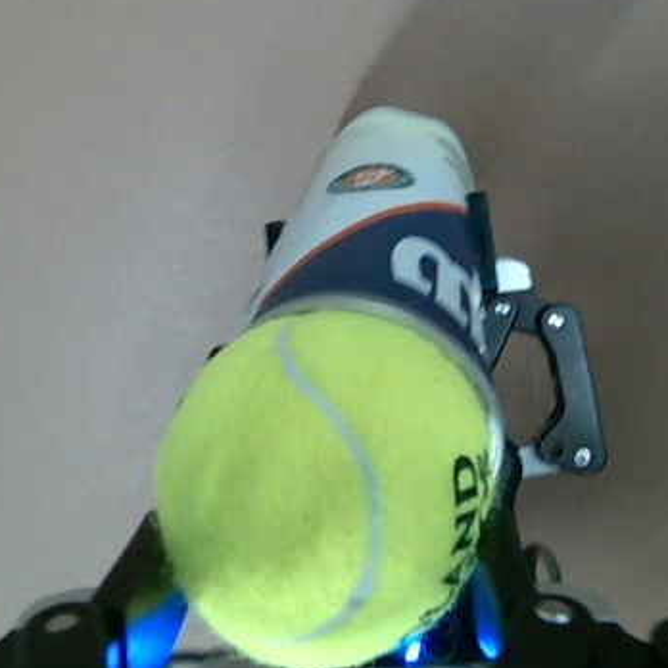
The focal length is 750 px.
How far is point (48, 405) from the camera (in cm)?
43.7
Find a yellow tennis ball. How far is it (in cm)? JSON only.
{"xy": [323, 471], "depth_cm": 13.3}
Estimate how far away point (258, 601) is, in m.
0.134
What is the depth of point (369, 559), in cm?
13.1
